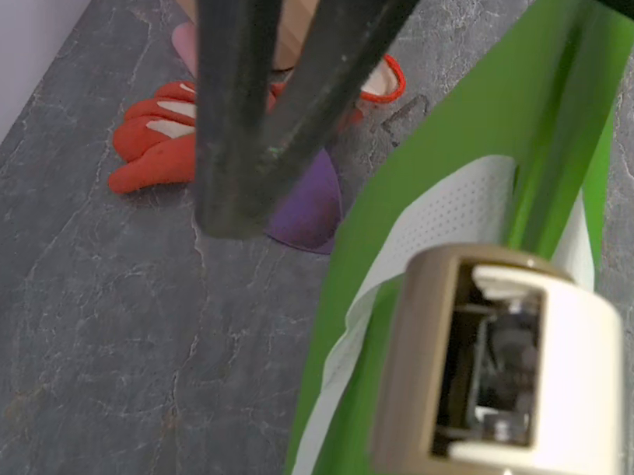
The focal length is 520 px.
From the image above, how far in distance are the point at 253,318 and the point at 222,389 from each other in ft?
0.148

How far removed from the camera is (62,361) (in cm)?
38.8

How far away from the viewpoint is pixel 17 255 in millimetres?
431

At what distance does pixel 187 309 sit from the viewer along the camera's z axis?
1.244 feet

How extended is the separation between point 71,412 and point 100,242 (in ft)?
0.352

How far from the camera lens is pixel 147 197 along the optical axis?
0.425m

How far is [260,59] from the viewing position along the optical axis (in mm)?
97

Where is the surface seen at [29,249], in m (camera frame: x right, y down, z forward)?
(-0.186, 0.009, 0.431)

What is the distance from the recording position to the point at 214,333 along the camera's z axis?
1.204 ft

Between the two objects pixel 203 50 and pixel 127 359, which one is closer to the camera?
pixel 203 50

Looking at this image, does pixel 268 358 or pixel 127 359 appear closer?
pixel 268 358

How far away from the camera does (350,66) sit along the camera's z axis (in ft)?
0.354

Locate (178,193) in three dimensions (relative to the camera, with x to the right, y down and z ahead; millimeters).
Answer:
(-91, -28, 420)

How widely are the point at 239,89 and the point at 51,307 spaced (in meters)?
0.350

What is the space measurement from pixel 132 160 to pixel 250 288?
0.415 feet

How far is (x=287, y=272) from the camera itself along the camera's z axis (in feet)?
1.218
